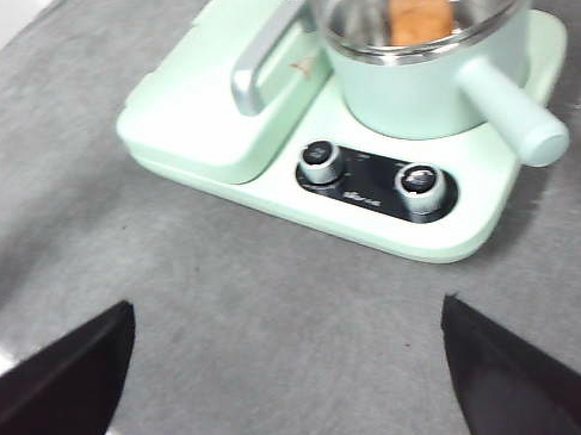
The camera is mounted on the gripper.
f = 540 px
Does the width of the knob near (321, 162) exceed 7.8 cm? No.
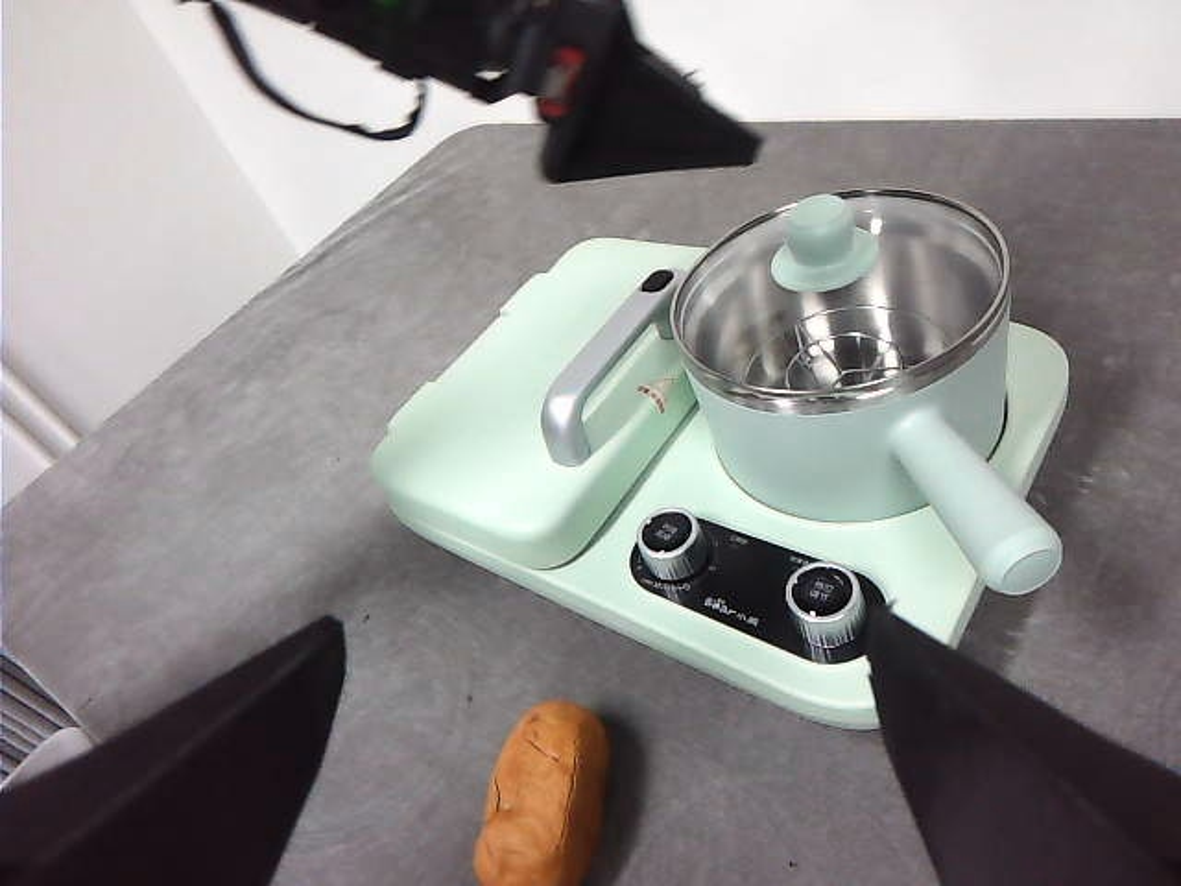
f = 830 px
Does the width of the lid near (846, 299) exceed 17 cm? No.
